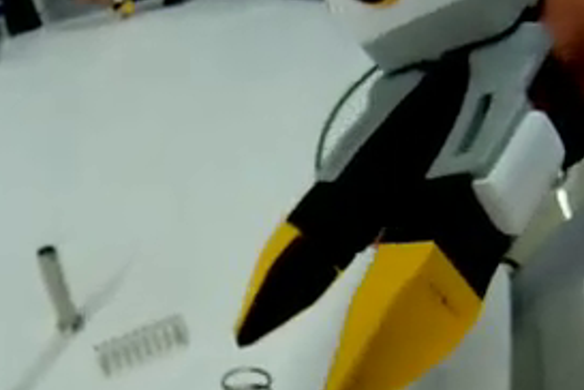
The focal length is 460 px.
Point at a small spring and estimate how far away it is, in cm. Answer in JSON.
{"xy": [127, 350], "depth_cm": 24.8}
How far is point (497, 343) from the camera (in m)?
0.249
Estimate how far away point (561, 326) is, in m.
0.234
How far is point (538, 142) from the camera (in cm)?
9.4
